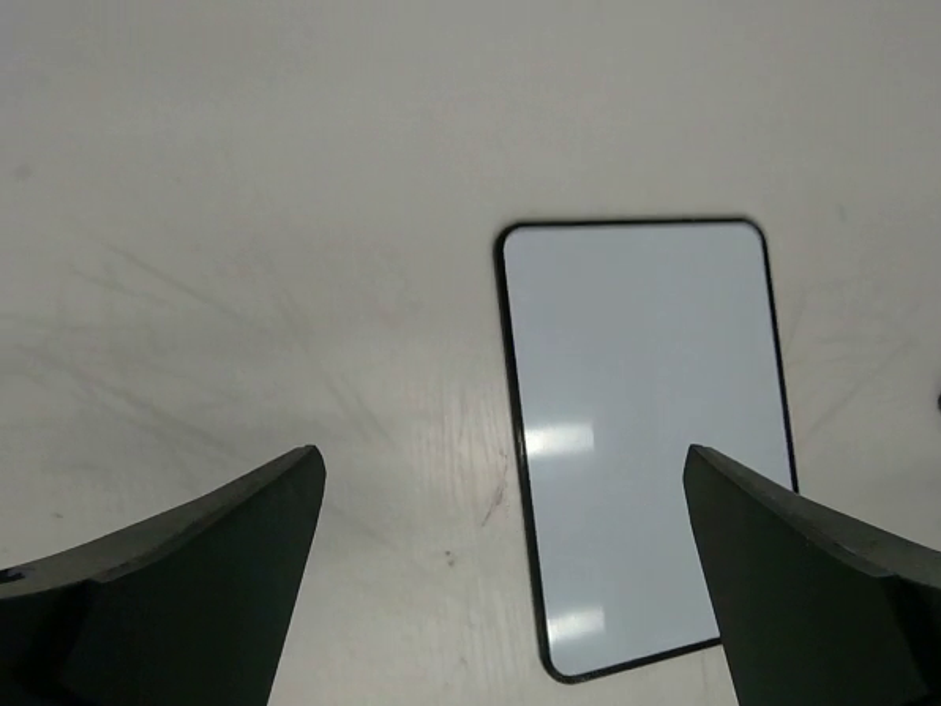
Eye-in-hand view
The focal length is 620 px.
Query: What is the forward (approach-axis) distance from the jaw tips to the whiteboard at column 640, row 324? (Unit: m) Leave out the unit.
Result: 0.219
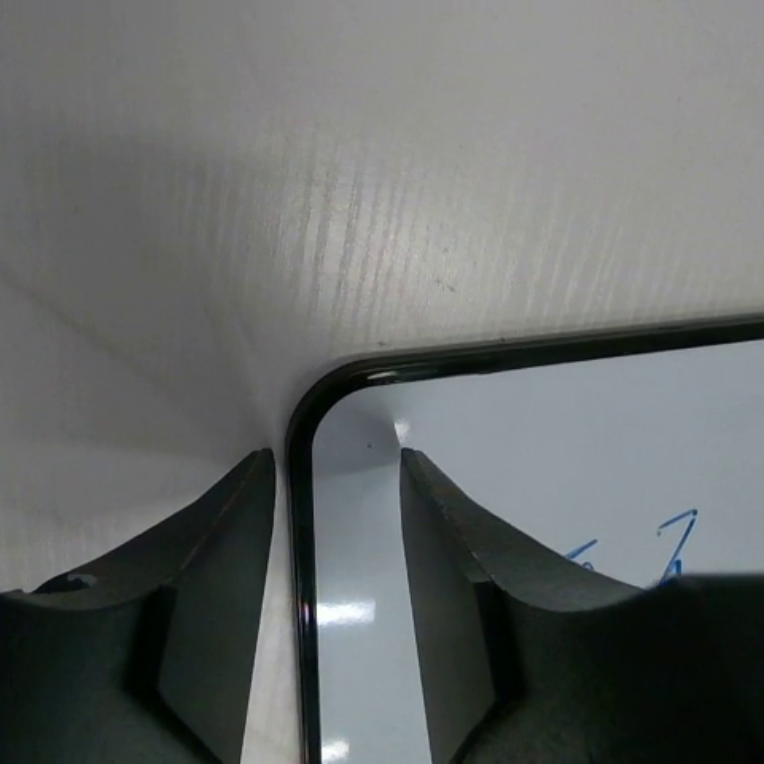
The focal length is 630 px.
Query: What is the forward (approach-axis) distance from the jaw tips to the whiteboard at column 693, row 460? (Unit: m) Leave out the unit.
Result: 0.023
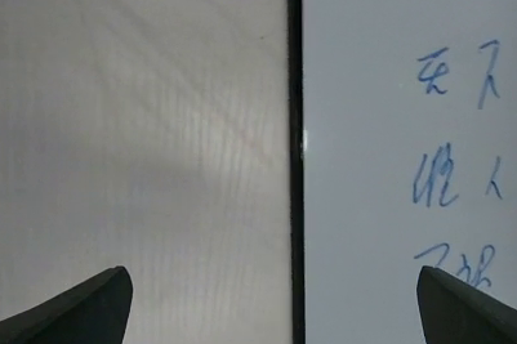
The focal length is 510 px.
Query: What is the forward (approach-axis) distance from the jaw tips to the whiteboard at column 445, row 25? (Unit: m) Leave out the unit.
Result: 0.170
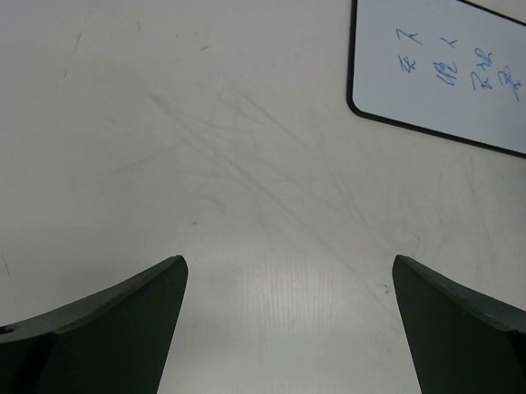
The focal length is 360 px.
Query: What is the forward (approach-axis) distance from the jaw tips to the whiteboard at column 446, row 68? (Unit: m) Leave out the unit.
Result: 0.363
